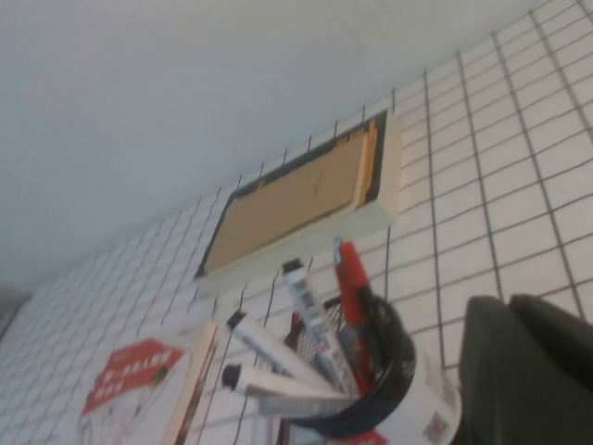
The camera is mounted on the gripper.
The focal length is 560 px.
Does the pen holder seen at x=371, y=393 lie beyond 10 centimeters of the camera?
yes
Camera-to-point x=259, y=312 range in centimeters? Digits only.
58.7
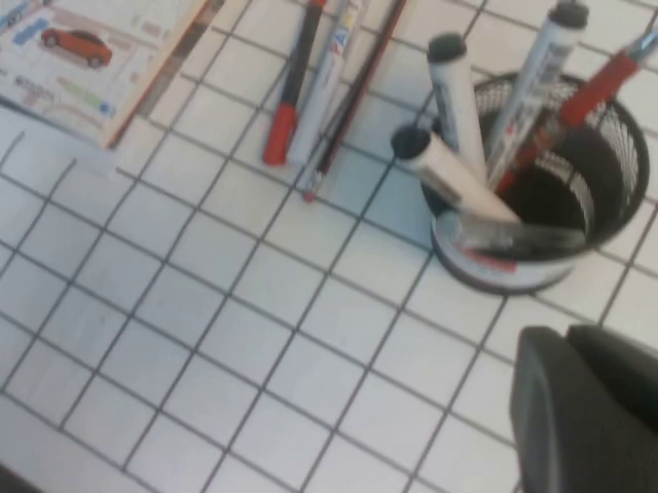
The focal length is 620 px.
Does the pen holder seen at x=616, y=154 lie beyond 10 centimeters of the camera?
yes
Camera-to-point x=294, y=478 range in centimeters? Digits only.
33.9
